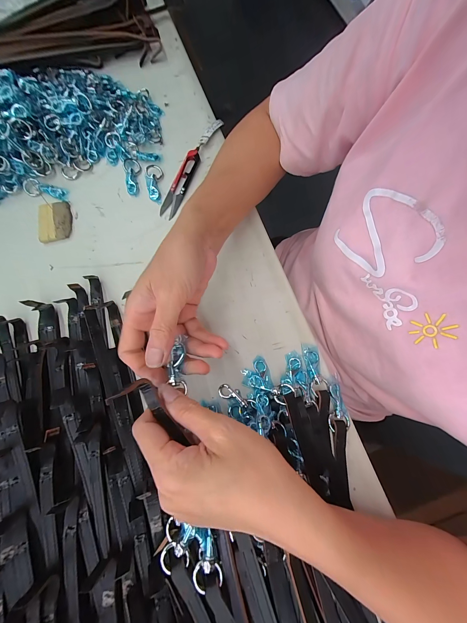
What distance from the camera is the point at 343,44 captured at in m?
0.212

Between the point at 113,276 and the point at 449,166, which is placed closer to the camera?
the point at 449,166

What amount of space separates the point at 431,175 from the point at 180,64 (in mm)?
428

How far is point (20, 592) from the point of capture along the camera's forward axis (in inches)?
7.88

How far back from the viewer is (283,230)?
47.4cm

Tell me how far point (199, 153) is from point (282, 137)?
130 millimetres

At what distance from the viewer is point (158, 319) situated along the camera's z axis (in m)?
0.189

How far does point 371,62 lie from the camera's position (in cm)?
19.0

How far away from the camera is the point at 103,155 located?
0.344 meters

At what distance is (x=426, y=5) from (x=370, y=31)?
0.143 feet

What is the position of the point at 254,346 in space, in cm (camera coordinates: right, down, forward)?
(2.5, 4.1, 28.1)

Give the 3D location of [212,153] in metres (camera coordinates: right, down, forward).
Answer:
(-0.030, -0.226, 0.344)

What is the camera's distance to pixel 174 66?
14.93 inches

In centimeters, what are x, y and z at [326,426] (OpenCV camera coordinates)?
(9.9, 12.2, 25.5)

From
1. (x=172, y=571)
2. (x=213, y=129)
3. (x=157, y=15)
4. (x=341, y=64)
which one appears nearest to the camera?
(x=172, y=571)

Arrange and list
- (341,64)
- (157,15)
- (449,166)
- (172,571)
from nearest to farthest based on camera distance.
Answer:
(449,166) → (172,571) → (341,64) → (157,15)

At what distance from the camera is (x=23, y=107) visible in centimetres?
30.6

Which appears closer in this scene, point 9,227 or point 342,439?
point 342,439

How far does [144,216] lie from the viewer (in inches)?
12.64

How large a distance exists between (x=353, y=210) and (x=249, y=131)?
0.161 m

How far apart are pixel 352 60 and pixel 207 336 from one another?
0.267m

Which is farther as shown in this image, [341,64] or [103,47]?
[103,47]

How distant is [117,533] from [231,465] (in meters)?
0.174
